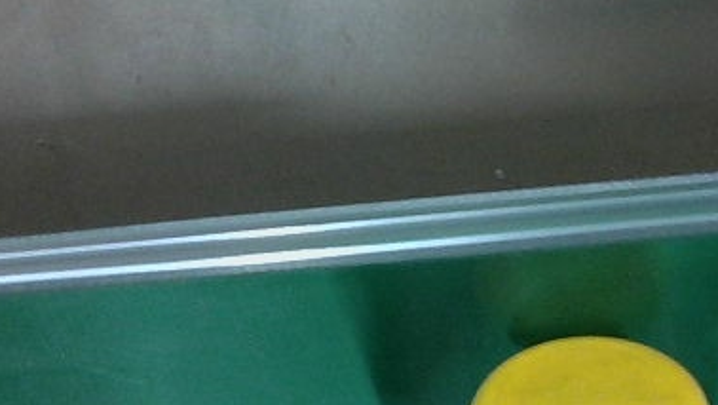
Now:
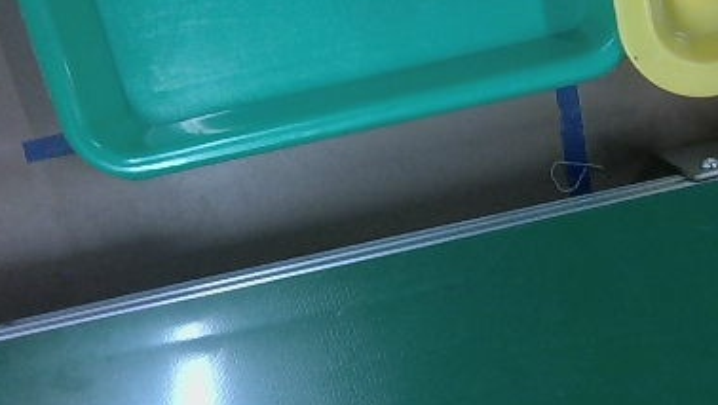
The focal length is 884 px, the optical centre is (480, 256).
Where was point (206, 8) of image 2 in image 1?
out of view
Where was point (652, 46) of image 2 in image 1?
out of view
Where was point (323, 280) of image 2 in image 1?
[642, 253]
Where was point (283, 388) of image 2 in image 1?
out of view
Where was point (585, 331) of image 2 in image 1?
out of view
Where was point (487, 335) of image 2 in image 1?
out of view
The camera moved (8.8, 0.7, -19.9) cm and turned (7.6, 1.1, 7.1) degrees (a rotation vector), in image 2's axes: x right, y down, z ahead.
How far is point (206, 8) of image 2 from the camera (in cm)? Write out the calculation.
Same point in image 1: out of view, so can't triangulate
Depth by eye ≈ 38.6 cm
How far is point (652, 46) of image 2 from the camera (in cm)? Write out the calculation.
Same point in image 1: out of view, so can't triangulate
Depth by eye ≈ 36.5 cm
